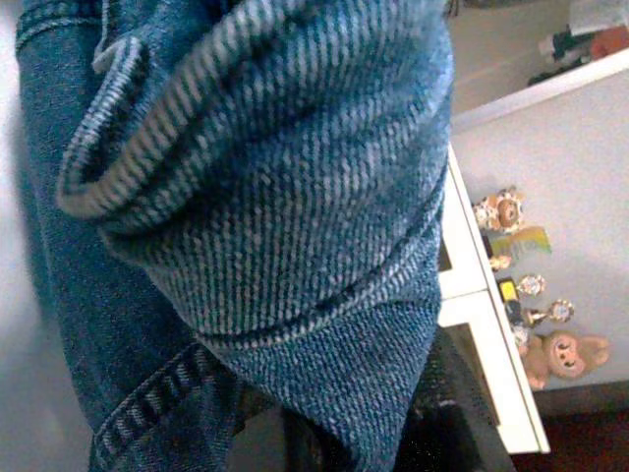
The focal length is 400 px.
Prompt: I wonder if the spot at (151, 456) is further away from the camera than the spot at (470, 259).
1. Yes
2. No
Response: 2

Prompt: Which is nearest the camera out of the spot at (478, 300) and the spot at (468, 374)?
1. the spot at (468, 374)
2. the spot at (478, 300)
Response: 1

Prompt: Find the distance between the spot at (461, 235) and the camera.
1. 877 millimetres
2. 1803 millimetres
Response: 1

